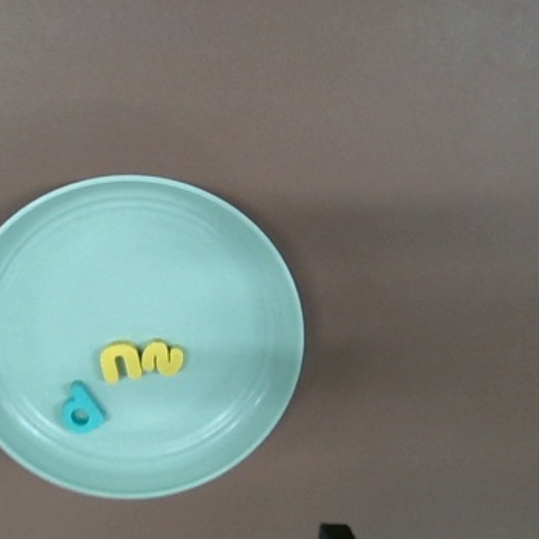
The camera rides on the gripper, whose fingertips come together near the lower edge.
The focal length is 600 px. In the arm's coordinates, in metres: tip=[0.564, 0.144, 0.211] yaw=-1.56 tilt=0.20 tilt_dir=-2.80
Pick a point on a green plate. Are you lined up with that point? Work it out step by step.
Green plate: at (134, 260)
Spot straight below the gripper: (143, 319)
Gap right in the picture ≈ -0.005 m
Gap up in the picture ≈ 0.036 m
Picture right, in the arm's axes = (cos(yaw), sin(yaw)) = (cos(-1.56), sin(-1.56)) = (0.011, -1.000)
Picture up, in the arm's axes = (-sin(yaw), cos(yaw)) = (1.000, 0.011)
Move = gap right * picture right + gap up * picture up = -0.005 * (0.011, -1.000) + 0.036 * (1.000, 0.011) = (0.036, 0.005) m
Goal = tip + move = (0.564, 0.144) + (0.036, 0.005) = (0.600, 0.149) m
Distance to move = sqrt(0.036^2 + 0.005^2) = 0.036 m
Lined up (within 0.02 m)? 0.036 >= 0.02, so no
